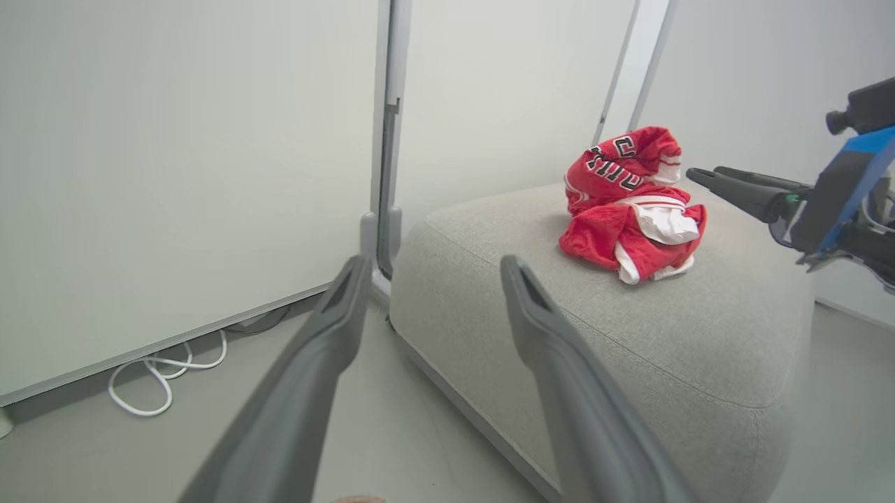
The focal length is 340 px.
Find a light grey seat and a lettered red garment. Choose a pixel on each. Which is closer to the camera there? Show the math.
Light grey seat: at (697, 334), depth ≈ 35.9 cm
Lettered red garment: at (635, 229), depth ≈ 42.2 cm
Compare the depths: 35.9 < 42.2
Answer: light grey seat
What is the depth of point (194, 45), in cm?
47.7
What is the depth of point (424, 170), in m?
0.907
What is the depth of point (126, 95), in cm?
44.7
